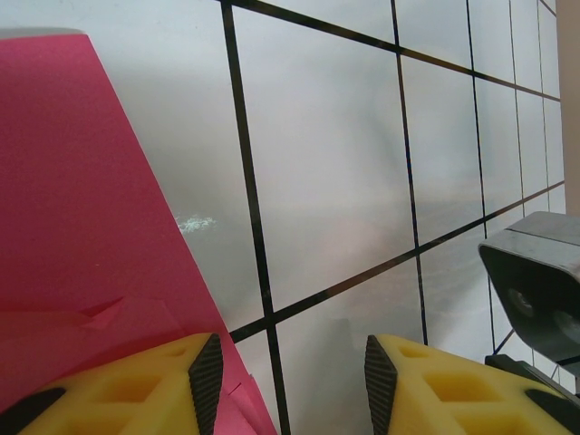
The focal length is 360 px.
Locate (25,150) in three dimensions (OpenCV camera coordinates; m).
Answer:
(-0.053, -0.014, 0.071)

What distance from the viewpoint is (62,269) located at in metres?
0.076

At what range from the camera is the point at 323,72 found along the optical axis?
0.135m

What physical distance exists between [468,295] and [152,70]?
0.221 meters

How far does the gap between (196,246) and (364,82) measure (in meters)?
0.104

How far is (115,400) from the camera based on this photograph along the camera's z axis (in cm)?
7.0

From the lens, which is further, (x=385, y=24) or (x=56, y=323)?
(x=385, y=24)

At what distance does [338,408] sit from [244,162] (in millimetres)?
100

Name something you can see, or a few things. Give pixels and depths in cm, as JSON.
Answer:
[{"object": "paper", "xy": [81, 208], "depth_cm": 7.8}]

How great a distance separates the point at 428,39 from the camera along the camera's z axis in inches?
7.69

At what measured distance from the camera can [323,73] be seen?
0.442ft

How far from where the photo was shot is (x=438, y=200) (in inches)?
7.85

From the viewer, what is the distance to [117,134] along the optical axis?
0.083 metres

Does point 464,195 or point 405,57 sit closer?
point 405,57

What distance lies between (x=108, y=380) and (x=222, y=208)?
0.168 ft

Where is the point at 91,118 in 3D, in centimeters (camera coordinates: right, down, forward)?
(-4.4, -2.3, 7.9)

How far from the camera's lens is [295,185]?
12.4 cm
